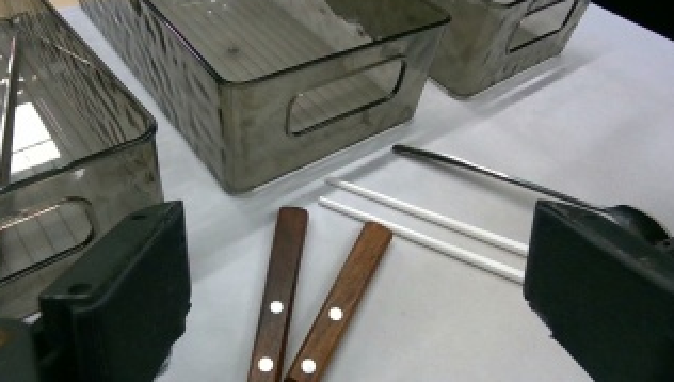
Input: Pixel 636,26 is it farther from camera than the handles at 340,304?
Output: Yep
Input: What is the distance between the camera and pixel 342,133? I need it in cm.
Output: Somewhere near 28.3 centimeters.
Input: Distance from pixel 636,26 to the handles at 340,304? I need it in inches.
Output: The distance is about 18.7 inches.
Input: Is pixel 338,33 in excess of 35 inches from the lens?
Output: Nope
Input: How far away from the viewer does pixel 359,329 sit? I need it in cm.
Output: About 21.8 centimeters from the camera.
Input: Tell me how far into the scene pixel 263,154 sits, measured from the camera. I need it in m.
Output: Close to 0.248 meters.
